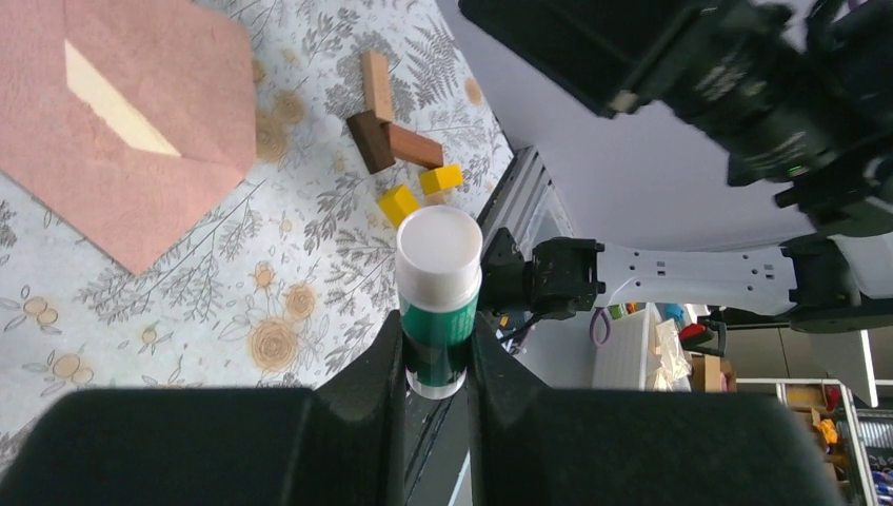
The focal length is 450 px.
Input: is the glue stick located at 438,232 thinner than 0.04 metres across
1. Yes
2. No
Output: 1
